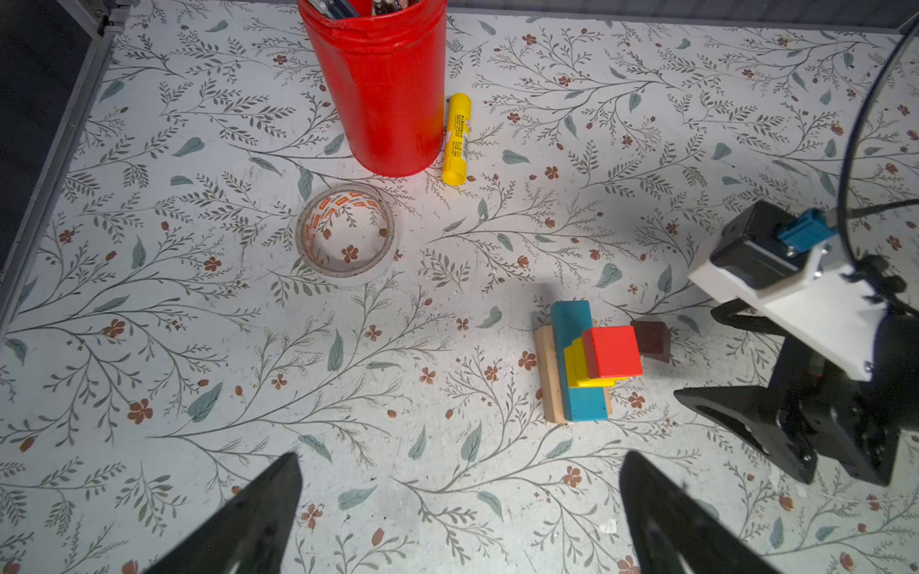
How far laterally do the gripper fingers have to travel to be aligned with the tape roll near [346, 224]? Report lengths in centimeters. 11 cm to the left.
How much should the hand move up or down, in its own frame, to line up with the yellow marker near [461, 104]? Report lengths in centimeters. 10 cm up.
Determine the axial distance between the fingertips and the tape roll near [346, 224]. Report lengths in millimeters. 262 mm.
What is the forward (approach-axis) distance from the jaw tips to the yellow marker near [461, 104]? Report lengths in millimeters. 340 mm.
